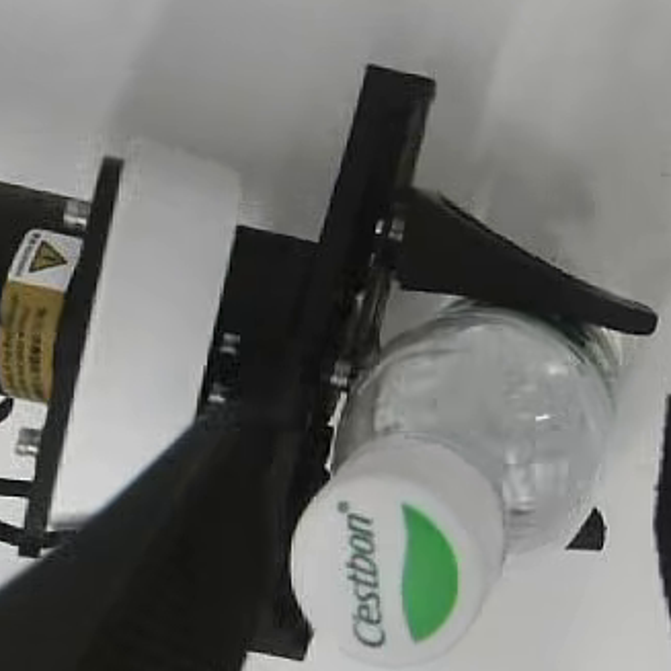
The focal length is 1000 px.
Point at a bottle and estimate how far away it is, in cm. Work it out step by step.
Location: (501, 403)
Endpoints: (338, 441), (572, 535)
Apparent span = sqrt((572 - 338)^2 + (535 - 441)^2) = 252 px
Actual span: about 5.3 cm
Distance = focal length * actual span / apparent span = 1000 * 5.3 / 252 = 21.0 cm
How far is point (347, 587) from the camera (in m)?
0.153
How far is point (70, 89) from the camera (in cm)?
34.8
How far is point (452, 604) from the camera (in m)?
0.150
